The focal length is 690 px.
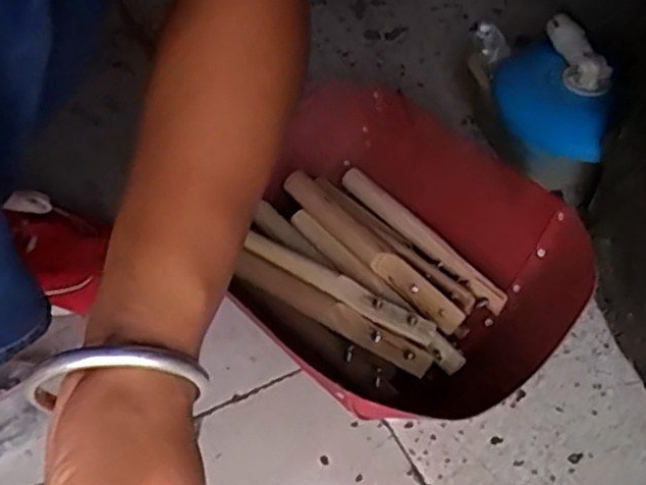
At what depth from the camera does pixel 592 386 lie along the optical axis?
1.691 ft

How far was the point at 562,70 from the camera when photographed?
2.047ft

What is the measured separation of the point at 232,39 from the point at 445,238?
11.34 inches

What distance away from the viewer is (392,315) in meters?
0.481

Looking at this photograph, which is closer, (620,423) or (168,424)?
(168,424)

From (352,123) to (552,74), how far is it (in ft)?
0.654

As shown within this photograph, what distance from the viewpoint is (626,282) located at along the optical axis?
53.2 cm

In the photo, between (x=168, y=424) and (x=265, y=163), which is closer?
(x=168, y=424)

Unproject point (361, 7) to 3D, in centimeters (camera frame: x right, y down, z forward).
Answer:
(4.9, -30.0, 88.3)

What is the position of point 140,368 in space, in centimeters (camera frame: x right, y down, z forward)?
(-6.4, 4.4, 24.7)

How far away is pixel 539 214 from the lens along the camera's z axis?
51.8 centimetres

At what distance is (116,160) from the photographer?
0.688 meters

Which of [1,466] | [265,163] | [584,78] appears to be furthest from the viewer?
[584,78]

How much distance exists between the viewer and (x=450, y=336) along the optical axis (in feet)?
1.649

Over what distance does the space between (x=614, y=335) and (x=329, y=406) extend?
0.240m

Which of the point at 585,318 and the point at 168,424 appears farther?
the point at 585,318

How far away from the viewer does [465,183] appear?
551 mm

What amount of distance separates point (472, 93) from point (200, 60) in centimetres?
48.7

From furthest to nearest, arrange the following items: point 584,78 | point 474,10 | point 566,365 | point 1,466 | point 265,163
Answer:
point 474,10 → point 584,78 → point 566,365 → point 1,466 → point 265,163

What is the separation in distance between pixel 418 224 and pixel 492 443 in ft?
0.592

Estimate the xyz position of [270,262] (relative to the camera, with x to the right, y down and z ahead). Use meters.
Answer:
(-0.038, 0.014, 0.503)

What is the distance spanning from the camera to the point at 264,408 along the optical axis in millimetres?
492

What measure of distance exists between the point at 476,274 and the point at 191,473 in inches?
12.99
